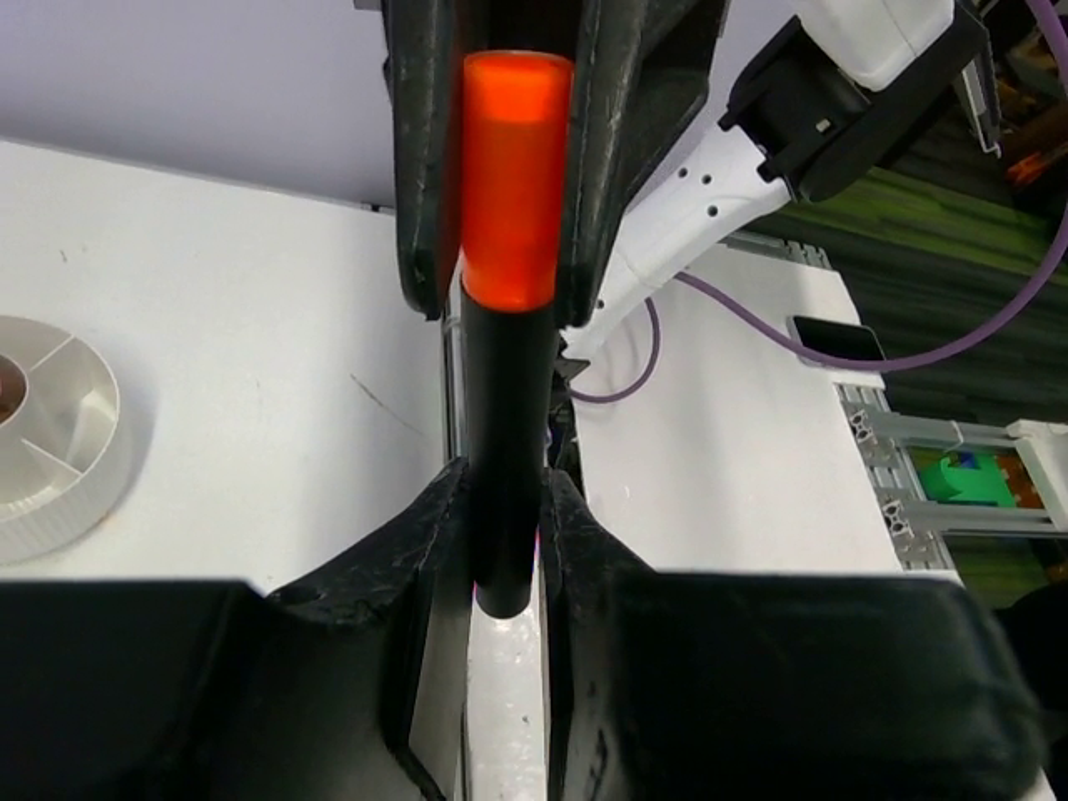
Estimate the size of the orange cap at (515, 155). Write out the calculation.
Physical span ≈ 3.4 cm
Opposite edges: (512, 311), (518, 52)
Apparent span = √((518 − 512)² + (311 − 52)²) = 259 px
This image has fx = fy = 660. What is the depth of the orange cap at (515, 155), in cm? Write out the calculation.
Distance from the camera = focal length × physical span / apparent span = 660 × 3.4 / 259 = 8.7 cm
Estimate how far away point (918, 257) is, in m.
2.861
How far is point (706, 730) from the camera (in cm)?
3.0
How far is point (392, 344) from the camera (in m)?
0.638
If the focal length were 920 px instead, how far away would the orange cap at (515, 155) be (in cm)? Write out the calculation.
Distance from the camera = focal length × physical span / apparent span = 920 × 3.4 / 259 = 12.1 cm
